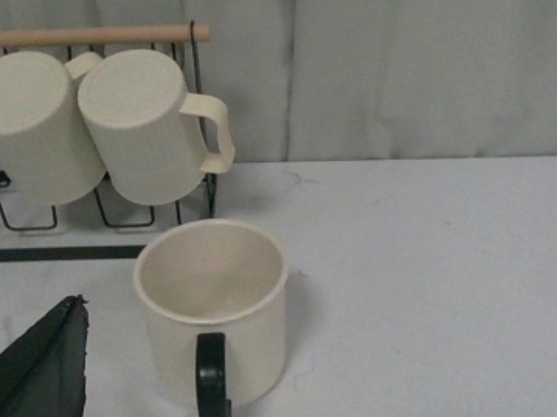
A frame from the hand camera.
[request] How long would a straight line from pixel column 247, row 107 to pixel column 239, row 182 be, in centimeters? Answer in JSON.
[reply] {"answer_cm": 7.4}
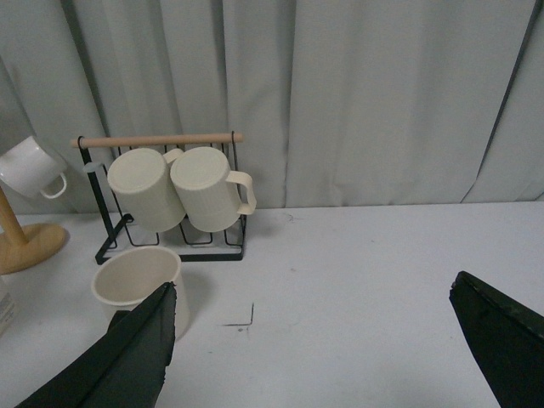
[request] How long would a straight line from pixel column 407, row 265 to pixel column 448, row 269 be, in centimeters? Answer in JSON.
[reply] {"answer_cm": 5.6}
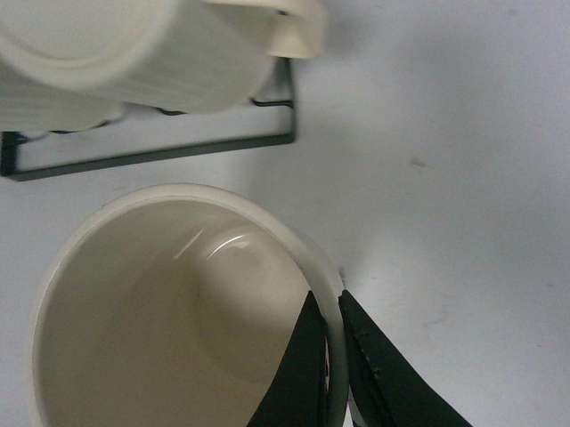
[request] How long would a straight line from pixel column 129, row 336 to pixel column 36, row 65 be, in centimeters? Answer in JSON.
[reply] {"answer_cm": 9.4}
